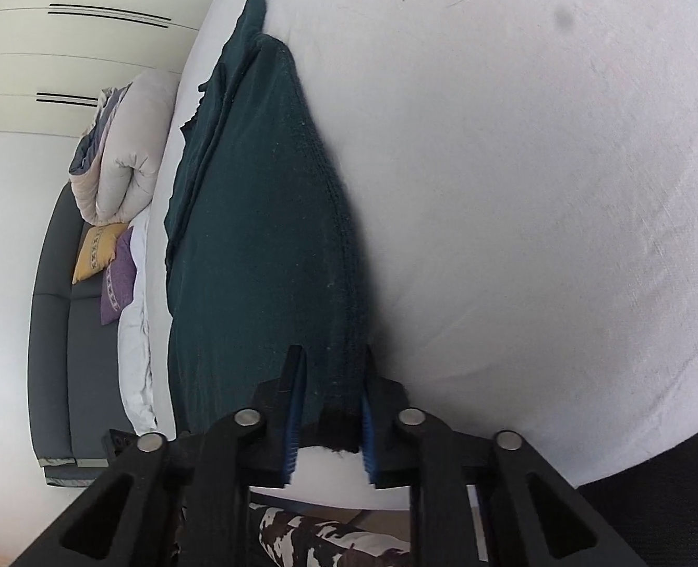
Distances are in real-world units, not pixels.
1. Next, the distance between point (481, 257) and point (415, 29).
Approx. 110 mm
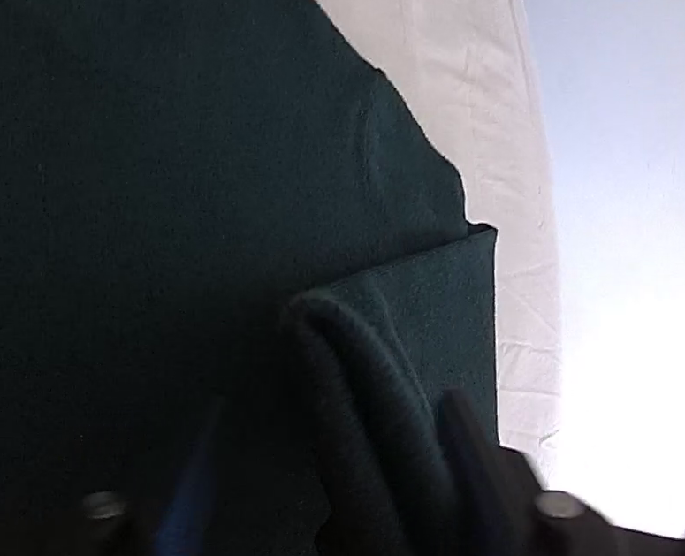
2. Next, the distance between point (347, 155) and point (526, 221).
Approx. 262 mm
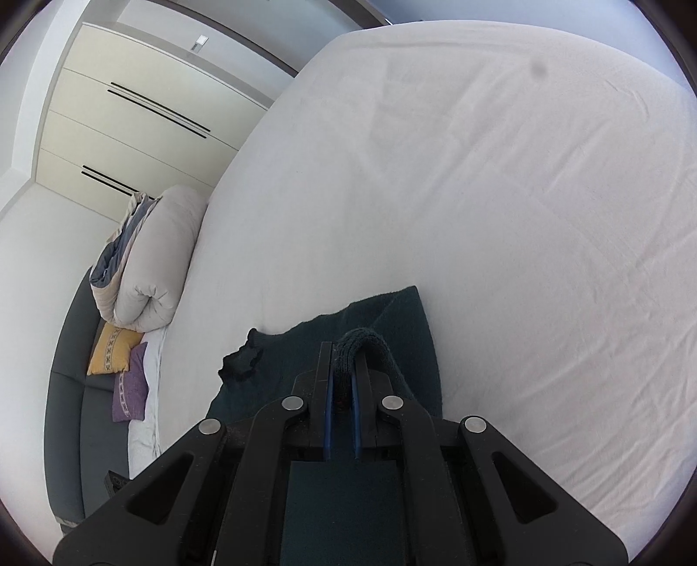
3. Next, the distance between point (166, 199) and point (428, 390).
Approx. 1663 mm
